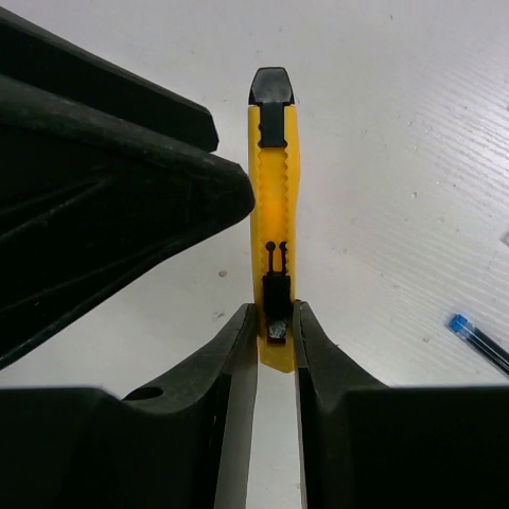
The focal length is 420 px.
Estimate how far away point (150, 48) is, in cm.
26.8
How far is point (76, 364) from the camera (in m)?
0.304
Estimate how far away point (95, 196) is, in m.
0.086
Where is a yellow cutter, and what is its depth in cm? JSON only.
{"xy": [274, 133], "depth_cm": 12.1}
